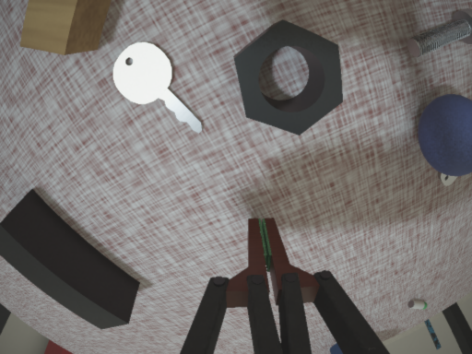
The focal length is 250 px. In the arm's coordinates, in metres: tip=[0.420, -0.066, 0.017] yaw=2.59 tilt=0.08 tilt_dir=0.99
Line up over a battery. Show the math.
Battery: pixel (417, 304)
Spot straight below the gripper: (259, 220)
Offset right in the image ≈ 0.207 m
Offset up in the image ≈ -0.148 m
Image right, in the arm's axes = (cos(yaw), sin(yaw)) = (cos(2.59), sin(2.59)) = (-0.852, 0.524)
Image up, in the arm's axes = (-sin(yaw), cos(yaw)) = (-0.524, -0.852)
Move = offset right · image right + offset up · image up = 0.207 · (-0.852, 0.524) + (-0.148) · (-0.524, -0.852) = (-0.099, 0.235) m
Target = tip + move = (0.420, -0.066) + (-0.099, 0.235) = (0.321, 0.169) m
Length of the move = √((-0.099)² + 0.235²) = 0.255 m
Lined up already (within 0.02 m)? 0.255 ≥ 0.02, so no
